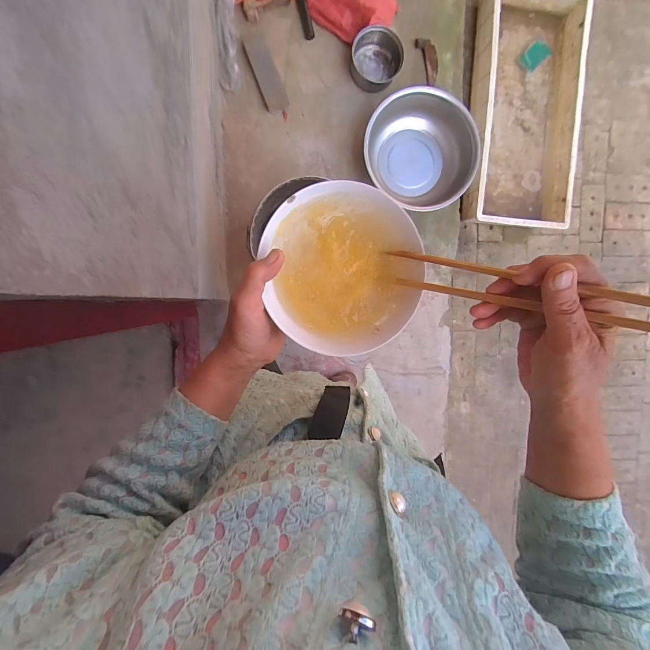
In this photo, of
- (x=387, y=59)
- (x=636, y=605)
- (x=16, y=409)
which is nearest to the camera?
(x=636, y=605)

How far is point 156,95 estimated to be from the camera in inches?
21.71

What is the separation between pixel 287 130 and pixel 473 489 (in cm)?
154.6

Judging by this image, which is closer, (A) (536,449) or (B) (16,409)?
(A) (536,449)

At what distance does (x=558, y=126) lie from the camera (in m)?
1.301

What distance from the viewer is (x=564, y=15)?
1.273 metres

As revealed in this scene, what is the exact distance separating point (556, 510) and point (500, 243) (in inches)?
52.14

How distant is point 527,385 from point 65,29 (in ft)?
1.731

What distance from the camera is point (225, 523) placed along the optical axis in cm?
20.6

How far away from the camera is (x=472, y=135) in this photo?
3.750 ft

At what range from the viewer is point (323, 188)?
30.3 centimetres

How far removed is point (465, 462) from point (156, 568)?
147.4 centimetres

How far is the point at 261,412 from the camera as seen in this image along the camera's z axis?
413 mm

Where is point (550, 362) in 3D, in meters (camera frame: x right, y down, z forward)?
(0.163, 0.027, 0.245)

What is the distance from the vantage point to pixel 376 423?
1.227 ft

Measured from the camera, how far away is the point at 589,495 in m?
0.262

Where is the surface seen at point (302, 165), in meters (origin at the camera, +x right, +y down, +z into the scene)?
(-0.078, -0.546, 1.158)

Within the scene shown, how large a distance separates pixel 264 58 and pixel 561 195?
3.900 ft

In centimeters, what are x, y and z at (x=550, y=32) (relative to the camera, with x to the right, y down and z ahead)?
(87.7, -113.8, 131.7)

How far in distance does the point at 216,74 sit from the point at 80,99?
87.8cm

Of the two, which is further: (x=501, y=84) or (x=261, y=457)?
(x=501, y=84)

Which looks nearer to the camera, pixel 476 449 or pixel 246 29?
pixel 246 29

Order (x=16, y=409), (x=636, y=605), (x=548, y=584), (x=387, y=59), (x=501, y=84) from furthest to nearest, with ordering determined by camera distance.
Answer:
(x=501, y=84) → (x=387, y=59) → (x=16, y=409) → (x=548, y=584) → (x=636, y=605)
